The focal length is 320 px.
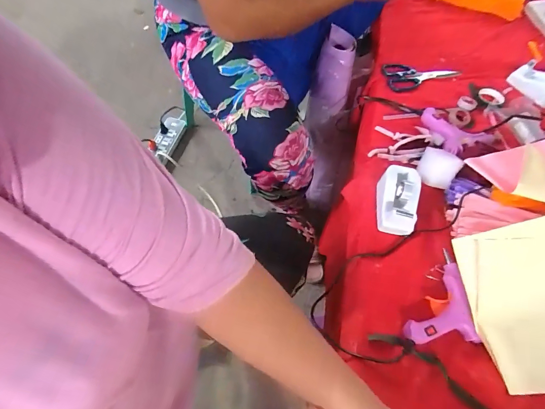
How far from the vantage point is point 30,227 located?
160mm

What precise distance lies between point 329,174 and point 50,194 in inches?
31.83

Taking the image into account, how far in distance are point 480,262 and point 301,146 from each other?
1.138 ft

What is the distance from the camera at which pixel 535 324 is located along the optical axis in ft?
1.345

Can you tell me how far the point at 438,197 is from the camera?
514mm

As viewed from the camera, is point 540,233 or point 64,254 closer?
point 64,254

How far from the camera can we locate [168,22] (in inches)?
26.76

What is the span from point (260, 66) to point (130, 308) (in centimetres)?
54.5

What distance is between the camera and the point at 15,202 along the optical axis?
15.3cm

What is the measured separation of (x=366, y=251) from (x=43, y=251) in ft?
1.356

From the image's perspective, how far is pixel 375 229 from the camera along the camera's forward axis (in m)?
0.502

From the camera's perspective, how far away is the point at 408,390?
38.4cm

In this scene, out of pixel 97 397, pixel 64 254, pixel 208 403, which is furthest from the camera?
pixel 208 403

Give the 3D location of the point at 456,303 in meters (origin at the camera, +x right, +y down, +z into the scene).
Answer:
(0.246, 0.132, 0.435)

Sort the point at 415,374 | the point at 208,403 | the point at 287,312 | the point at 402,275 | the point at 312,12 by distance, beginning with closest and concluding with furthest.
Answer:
the point at 287,312
the point at 415,374
the point at 402,275
the point at 312,12
the point at 208,403

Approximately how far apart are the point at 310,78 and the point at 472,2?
493 millimetres

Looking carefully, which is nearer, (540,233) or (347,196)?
(540,233)

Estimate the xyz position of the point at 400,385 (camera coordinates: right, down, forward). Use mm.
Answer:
(152, 214, 386)

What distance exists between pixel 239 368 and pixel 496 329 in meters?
0.601

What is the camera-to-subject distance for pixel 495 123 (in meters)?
0.644

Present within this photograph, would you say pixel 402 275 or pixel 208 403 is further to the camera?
pixel 208 403

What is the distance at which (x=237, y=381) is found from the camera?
80.7 centimetres

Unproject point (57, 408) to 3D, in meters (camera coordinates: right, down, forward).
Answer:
(-0.120, 0.114, 0.180)
